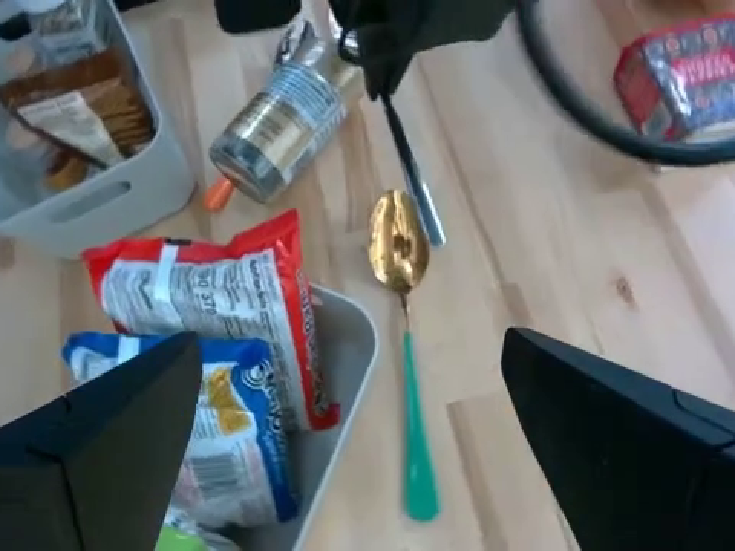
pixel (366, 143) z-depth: 14.9 inches
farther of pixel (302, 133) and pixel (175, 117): pixel (175, 117)
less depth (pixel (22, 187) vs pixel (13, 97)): pixel (13, 97)
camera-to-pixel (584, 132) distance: 14.6 inches
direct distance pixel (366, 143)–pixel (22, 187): 10.3 inches
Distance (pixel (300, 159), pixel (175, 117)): 5.5 inches
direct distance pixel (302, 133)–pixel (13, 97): 6.8 inches
